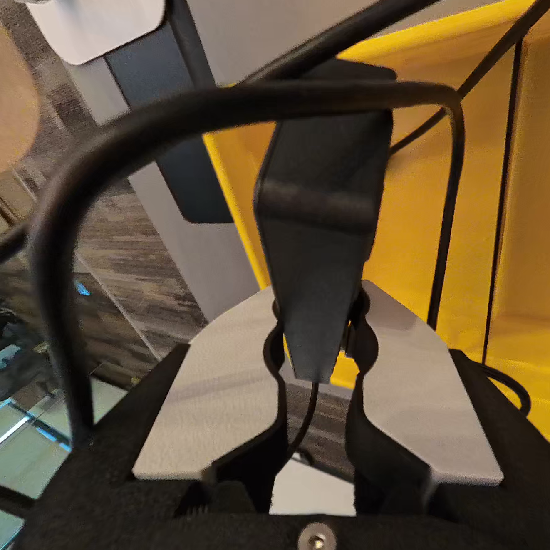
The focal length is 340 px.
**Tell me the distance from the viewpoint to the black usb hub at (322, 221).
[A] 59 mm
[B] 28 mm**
[A] 59 mm

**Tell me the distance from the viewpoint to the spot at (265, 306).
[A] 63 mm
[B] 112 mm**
[B] 112 mm

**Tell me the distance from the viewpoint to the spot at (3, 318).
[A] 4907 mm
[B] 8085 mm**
[A] 4907 mm

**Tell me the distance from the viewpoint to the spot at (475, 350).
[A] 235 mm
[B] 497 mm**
[A] 235 mm

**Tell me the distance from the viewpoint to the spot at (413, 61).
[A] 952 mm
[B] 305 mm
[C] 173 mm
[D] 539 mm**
[C] 173 mm

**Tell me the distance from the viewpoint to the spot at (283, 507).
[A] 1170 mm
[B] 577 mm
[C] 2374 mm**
[C] 2374 mm

